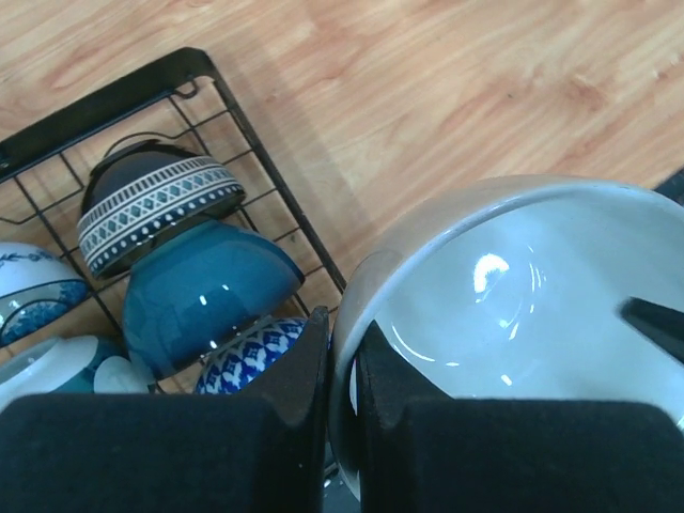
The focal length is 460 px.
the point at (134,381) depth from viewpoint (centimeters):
30
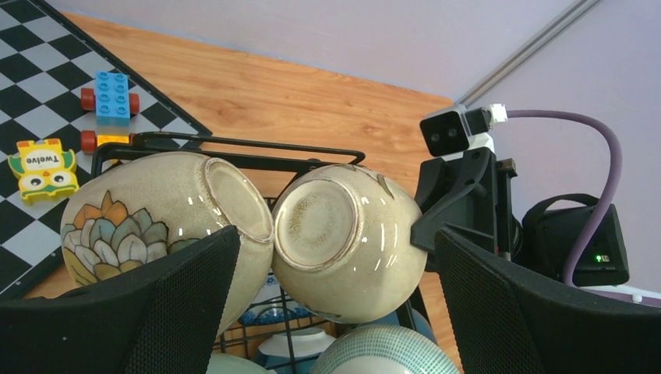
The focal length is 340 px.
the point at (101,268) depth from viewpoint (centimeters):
14
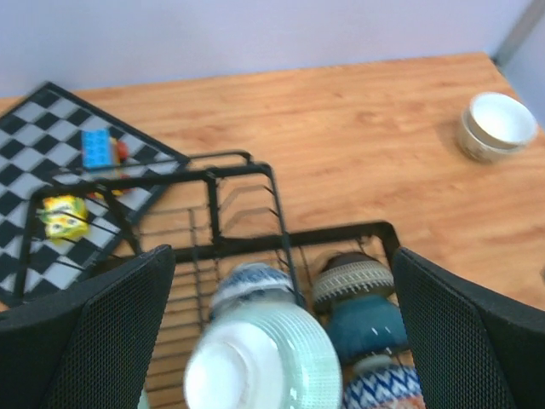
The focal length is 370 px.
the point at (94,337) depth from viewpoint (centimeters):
9
